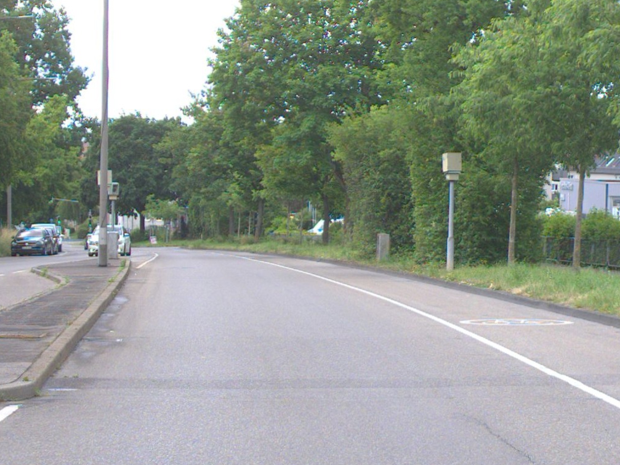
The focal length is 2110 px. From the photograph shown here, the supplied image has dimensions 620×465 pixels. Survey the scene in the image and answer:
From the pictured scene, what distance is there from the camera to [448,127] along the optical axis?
55456 millimetres

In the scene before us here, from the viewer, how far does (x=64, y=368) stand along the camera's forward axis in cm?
2017

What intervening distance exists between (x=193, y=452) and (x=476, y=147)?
41.3m

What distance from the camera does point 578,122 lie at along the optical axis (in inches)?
1600

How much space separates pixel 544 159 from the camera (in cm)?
4968

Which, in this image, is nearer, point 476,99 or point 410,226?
point 476,99

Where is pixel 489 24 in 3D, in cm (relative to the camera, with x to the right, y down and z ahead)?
(449, -517, 5284)

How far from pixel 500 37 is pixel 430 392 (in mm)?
32264

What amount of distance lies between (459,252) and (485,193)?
2103 millimetres

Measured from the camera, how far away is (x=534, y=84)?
41874 mm

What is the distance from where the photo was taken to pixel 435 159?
5535 cm

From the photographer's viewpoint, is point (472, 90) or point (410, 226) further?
point (410, 226)

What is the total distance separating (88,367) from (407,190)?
147 feet

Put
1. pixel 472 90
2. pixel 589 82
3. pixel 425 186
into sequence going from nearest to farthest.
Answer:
pixel 589 82, pixel 472 90, pixel 425 186

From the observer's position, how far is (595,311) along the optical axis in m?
31.1

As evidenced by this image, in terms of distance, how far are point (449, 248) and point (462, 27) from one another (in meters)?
5.78

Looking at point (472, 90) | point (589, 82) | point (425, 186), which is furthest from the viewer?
point (425, 186)

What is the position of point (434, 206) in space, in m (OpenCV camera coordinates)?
(3.32, -0.69, 55.99)

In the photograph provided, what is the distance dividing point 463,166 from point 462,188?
4169 mm

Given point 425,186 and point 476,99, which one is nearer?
point 476,99

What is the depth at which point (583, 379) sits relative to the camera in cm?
1987

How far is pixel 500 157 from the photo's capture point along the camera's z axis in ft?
159

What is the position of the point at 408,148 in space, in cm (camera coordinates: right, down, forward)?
(305, -257, 6533)
